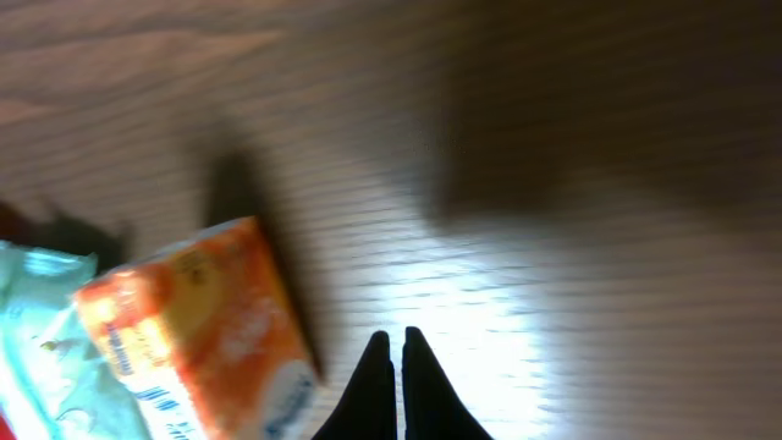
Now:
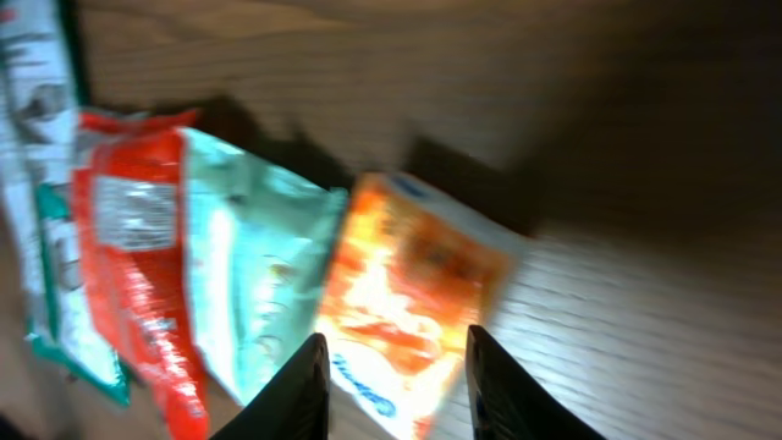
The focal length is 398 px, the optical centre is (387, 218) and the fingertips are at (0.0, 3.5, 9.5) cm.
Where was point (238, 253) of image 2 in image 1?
[9, 344]
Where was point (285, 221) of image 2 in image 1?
[47, 299]
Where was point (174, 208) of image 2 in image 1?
out of view
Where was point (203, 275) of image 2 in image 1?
out of view
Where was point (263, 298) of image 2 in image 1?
[52, 376]
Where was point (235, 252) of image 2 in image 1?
[8, 344]
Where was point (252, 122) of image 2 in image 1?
[14, 211]
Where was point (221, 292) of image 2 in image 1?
[12, 386]
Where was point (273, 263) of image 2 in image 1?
[41, 342]
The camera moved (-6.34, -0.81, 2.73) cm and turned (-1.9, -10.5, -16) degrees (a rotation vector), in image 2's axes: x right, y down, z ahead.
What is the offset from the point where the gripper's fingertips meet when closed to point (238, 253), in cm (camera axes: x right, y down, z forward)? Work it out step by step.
Same point in image 1: (9, 344)
Lens distortion: small
Without the rotation = (9, 344) rotated by (1.9, 10.5, 16) degrees = (115, 230)
Shift in x = 115 - 238 = -123 px
Pixels from centre = 115 - 387 = -272 px
Depth = (focal length × move right - pixels from centre × move ahead) / shift = (398 × (-6.34) - (-272) × 2.73) / (-123) = (-2523.32 - (-742.56)) / (-123) = -1780.76 / (-123) = 14.5 cm
Right of the camera = (x - centre x) × depth / focal length = (238 - 387) × 14.5 / 398 = -5.4 cm
Down from the camera = (y - centre y) × depth / focal length = (253 - 218) × 14.5 / 398 = 1.3 cm
Offset = (right, down, depth) - fingertips = (-5.4, 1.3, 14.5) - (0.0, 3.5, 9.5) = (-5.4, -2.2, 5.0) cm
Between the fingers? no
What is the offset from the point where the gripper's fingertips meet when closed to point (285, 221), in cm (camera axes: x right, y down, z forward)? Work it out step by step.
Same point in image 1: (47, 299)
Lens distortion: small
Without the rotation = (47, 299) rotated by (1.9, 10.5, 16) degrees = (151, 201)
Shift in x = 151 - 285 = -134 px
Pixels from centre = 151 - 387 = -236 px
Depth = (focal length × move right - pixels from centre × move ahead) / shift = (398 × (-6.34) - (-236) × 2.73) / (-134) = (-2523.32 - (-644.28)) / (-134) = -1879.04 / (-134) = 14.0 cm
Right of the camera = (x - centre x) × depth / focal length = (285 - 387) × 14.0 / 398 = -3.6 cm
Down from the camera = (y - centre y) × depth / focal length = (221 - 218) × 14.0 / 398 = 0.1 cm
Offset = (right, down, depth) - fingertips = (-3.6, 0.1, 14.0) - (0.0, 3.5, 9.5) = (-3.6, -3.4, 4.5) cm
Between the fingers? no
